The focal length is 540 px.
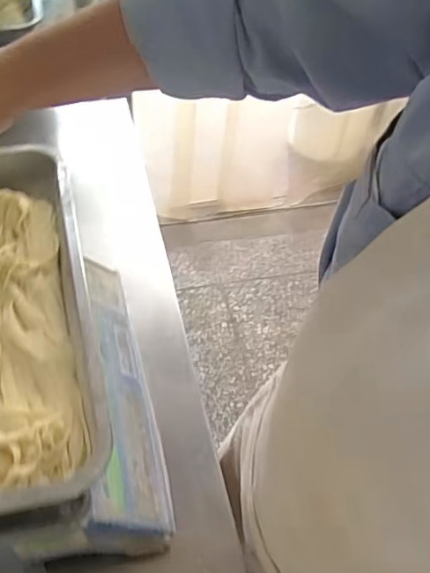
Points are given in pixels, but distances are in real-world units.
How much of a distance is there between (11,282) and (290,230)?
4.895 ft

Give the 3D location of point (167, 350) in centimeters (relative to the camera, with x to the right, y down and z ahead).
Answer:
(-6.2, 7.9, 66.2)

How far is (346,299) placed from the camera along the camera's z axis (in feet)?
0.957

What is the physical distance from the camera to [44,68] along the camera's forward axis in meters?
0.338

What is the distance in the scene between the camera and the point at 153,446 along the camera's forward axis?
55.1 cm

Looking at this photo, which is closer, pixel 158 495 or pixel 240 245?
pixel 158 495

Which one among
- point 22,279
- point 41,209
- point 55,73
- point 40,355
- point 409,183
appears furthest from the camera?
point 41,209

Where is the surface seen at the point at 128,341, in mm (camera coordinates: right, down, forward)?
(-103, 64, 616)

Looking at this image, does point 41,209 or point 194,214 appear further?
point 194,214

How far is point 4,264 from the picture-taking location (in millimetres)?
506

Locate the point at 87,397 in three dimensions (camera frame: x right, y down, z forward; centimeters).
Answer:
(-10.0, 8.5, 40.7)

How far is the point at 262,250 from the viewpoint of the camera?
183.7cm

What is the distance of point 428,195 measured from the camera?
23.8 cm

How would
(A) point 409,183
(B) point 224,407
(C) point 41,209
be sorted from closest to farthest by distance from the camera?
(A) point 409,183
(C) point 41,209
(B) point 224,407

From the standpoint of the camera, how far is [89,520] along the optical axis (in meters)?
0.439

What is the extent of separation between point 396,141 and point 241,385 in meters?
1.307

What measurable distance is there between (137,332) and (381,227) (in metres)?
0.441

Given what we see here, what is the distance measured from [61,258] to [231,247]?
4.367 ft

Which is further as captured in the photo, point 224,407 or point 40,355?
point 224,407

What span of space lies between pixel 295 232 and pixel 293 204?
0.443 feet

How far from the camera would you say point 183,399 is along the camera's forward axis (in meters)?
0.618

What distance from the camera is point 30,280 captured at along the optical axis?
19.64 inches

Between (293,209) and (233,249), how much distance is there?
298mm
